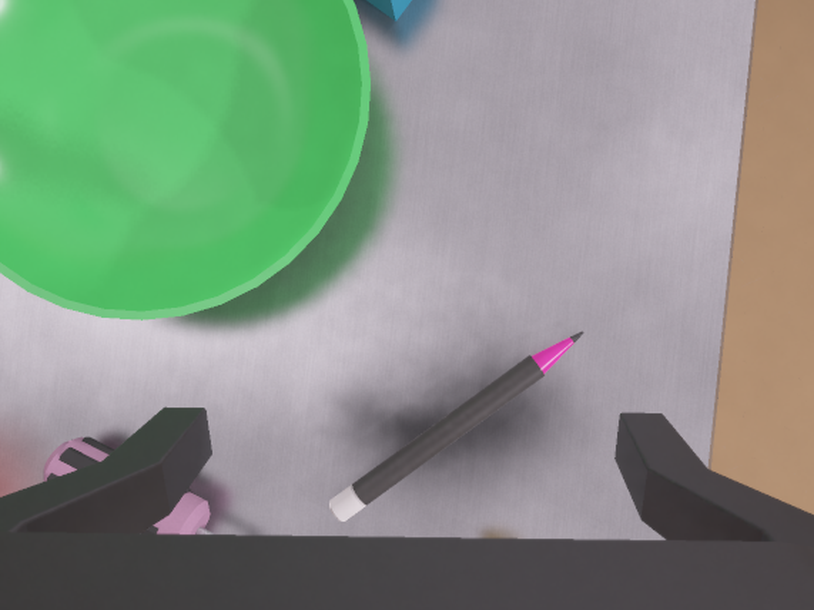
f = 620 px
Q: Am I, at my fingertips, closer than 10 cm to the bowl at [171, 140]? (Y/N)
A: N
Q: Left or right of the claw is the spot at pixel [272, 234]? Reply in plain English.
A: In the photo, the spot at pixel [272, 234] is found to the left of the gripper.
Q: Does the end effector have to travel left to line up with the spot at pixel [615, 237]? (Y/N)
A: N
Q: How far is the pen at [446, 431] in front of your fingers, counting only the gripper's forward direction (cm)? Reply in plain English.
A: The forward distance from the fingertips along the gripper's axis to the pen at [446, 431] is 7.9 cm.
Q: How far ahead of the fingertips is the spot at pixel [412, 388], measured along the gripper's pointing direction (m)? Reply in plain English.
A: Moving straight along its axis, the tool tip reaches the level of the spot at pixel [412, 388] after 0.094 m.
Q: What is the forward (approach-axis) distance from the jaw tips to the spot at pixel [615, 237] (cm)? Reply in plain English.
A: The along-axis distance from the fingertips to the spot at pixel [615, 237] works out to 11.6 cm.
